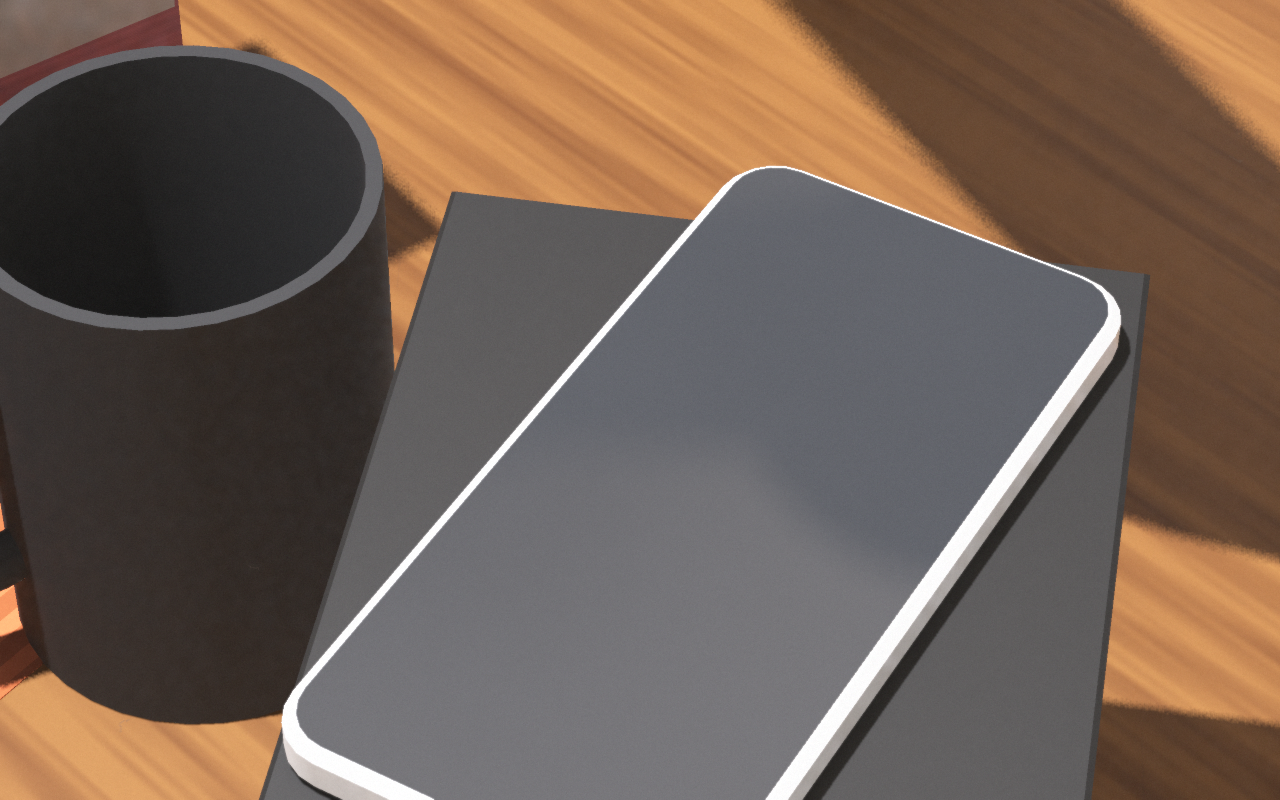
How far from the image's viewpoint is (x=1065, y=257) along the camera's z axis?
0.777 metres

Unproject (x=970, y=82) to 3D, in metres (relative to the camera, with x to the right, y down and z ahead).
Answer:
(0.073, -0.070, 0.817)

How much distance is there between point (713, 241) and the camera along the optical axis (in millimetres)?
590

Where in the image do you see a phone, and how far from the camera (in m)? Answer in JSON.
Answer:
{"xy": [714, 516], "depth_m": 0.548}

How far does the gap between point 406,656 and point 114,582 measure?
14.6 cm

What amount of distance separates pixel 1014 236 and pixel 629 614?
10.56 inches

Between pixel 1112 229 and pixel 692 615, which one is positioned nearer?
pixel 692 615

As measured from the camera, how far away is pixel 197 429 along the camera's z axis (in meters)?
0.631

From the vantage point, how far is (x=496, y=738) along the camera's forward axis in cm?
51.7

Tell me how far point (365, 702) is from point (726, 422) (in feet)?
0.249

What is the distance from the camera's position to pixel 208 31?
828 mm

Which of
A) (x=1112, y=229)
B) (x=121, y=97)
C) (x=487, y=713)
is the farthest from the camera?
(x=1112, y=229)

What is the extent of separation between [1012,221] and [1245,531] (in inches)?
3.85

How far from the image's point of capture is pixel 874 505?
0.549 m

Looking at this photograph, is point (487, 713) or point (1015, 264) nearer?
point (487, 713)

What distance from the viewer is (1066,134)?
31.68 inches

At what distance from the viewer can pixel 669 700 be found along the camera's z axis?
52.2 cm

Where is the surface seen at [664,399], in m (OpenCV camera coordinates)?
(0.004, 0.000, 0.565)
